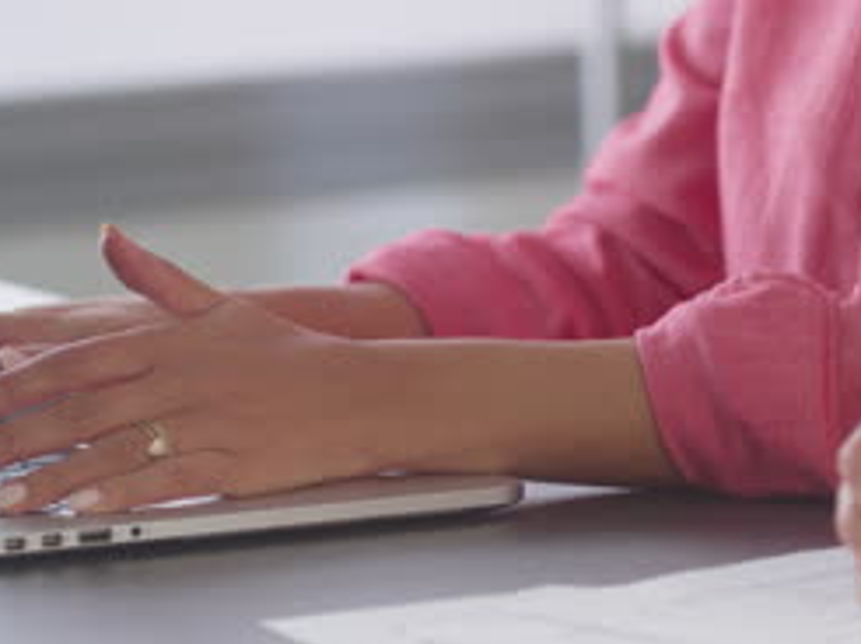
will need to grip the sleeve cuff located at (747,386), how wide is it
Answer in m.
0.08
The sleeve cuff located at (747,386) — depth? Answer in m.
1.68
